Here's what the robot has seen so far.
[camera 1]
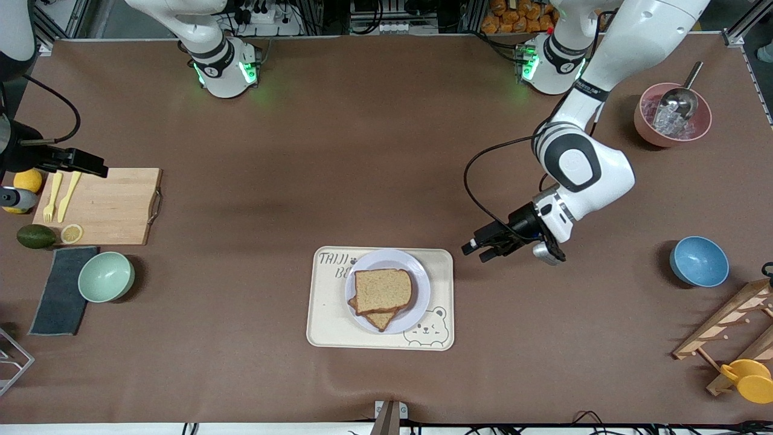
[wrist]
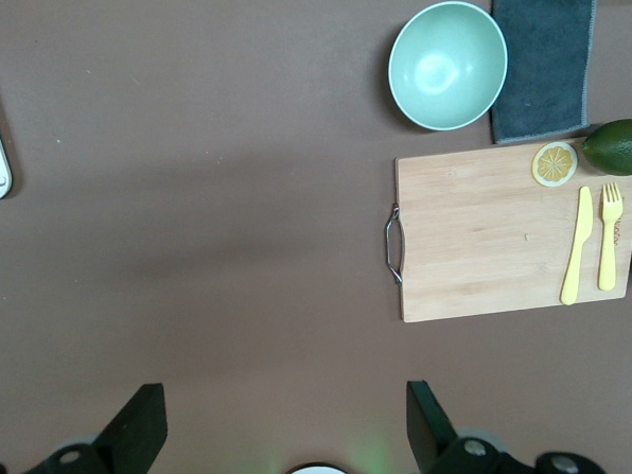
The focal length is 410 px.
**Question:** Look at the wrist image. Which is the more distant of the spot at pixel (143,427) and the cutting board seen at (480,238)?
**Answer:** the cutting board seen at (480,238)

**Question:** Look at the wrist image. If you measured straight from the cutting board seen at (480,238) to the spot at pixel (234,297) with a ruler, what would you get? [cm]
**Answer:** 35.1 cm

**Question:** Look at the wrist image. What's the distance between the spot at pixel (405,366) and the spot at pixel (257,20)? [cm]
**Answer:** 51.7 cm

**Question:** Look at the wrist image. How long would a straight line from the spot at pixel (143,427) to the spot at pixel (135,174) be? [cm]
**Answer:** 45.4 cm

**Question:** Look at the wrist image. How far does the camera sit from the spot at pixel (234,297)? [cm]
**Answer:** 58.1 cm

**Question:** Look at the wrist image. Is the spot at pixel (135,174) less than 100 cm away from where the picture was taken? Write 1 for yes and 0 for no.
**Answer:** 1

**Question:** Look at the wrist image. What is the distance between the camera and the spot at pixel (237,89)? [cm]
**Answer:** 49.8 cm

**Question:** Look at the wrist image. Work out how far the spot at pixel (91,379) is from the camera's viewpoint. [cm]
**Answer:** 61.2 cm

